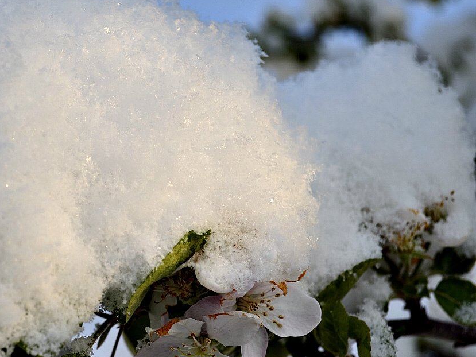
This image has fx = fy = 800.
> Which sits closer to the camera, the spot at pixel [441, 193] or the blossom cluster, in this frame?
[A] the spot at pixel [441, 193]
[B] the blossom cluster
[B] the blossom cluster
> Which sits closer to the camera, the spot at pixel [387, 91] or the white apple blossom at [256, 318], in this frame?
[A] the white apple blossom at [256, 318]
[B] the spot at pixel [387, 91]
[A] the white apple blossom at [256, 318]
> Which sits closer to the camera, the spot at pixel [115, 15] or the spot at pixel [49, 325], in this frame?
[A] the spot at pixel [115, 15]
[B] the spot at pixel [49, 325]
[B] the spot at pixel [49, 325]
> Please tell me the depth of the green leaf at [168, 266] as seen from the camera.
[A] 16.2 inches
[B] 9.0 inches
[B] 9.0 inches
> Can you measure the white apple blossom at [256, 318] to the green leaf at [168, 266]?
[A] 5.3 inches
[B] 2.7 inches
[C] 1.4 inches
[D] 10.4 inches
[C] 1.4 inches
